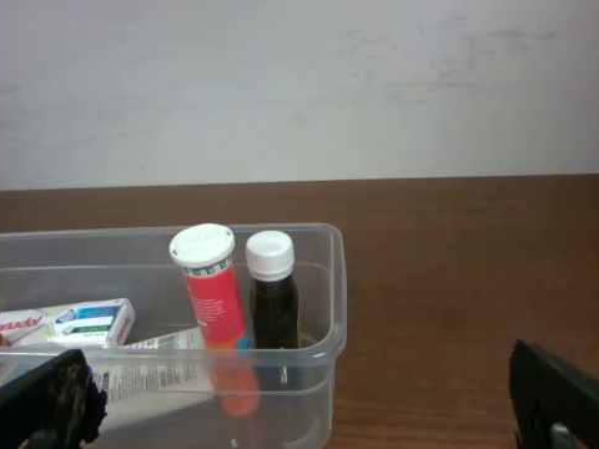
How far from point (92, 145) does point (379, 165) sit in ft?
1.54

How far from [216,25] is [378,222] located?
347 mm

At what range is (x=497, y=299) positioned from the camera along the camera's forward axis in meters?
0.36

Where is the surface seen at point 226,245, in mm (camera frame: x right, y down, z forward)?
(-39, 11, 215)

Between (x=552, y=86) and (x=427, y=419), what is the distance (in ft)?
1.59

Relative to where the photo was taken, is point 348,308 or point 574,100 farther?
point 574,100

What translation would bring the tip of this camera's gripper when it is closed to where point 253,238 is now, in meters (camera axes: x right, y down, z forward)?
(-0.025, -0.025, 0.164)

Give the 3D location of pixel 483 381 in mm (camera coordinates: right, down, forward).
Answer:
(131, 111, 292)

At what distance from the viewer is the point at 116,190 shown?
639 millimetres

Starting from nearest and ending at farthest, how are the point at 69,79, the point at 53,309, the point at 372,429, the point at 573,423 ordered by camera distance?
the point at 573,423 < the point at 372,429 < the point at 53,309 < the point at 69,79

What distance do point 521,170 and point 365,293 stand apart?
0.37m

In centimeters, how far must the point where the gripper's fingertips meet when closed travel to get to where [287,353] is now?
11.4

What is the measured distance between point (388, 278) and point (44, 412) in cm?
35.4

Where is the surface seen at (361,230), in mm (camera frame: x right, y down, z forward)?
(73, 7, 484)

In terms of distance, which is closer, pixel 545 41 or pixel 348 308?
pixel 348 308

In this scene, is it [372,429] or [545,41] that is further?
[545,41]

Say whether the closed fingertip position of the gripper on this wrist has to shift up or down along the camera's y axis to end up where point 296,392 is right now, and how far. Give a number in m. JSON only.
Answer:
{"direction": "down", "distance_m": 0.057}

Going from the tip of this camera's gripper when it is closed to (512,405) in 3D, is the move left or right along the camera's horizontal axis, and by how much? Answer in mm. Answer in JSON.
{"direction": "right", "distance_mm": 49}

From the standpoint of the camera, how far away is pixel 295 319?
0.886 ft

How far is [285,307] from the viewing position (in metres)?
0.26

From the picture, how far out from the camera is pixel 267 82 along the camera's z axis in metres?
0.58

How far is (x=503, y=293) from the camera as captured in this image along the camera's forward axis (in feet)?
1.21

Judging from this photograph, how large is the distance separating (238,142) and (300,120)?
0.10 meters

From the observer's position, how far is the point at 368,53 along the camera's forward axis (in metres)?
0.55

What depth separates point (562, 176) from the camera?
58.2 cm

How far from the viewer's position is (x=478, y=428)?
0.855ft

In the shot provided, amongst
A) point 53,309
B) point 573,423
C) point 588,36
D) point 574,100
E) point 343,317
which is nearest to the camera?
point 573,423
